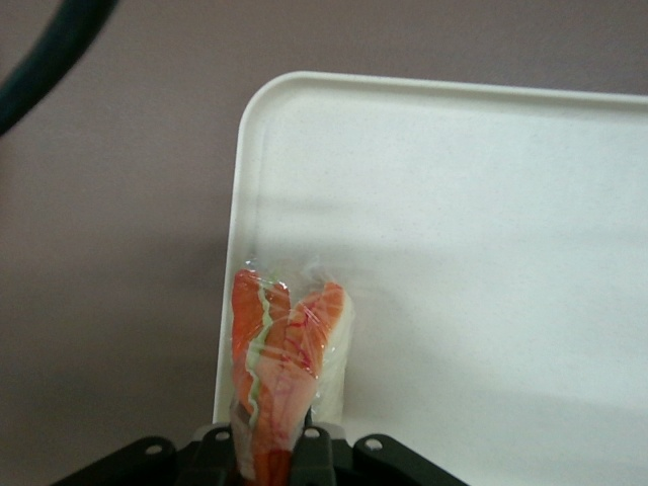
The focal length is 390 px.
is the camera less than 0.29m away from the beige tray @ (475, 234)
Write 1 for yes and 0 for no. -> 1
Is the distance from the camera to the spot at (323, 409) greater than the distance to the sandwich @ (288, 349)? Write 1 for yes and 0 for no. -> 1
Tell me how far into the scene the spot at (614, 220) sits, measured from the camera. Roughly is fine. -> 20cm, roughly.
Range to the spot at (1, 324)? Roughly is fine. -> About 27cm from the camera.
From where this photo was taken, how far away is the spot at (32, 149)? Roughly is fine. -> Around 26cm.
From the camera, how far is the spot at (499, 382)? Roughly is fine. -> The spot at (499, 382) sits about 21cm away.
